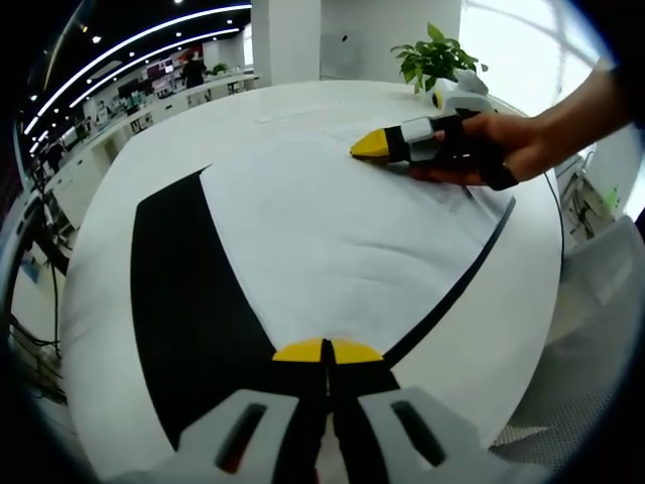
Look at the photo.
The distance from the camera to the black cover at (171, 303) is 13.2 cm.
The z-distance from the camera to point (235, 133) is 35.1 cm.
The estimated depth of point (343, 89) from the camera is 70.1 cm.
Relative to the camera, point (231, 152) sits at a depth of 29.0 cm.
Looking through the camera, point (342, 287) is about 14.3 cm away.
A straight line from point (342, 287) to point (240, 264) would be 8.0 cm long.
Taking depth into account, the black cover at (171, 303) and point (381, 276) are 16.5 cm apart.
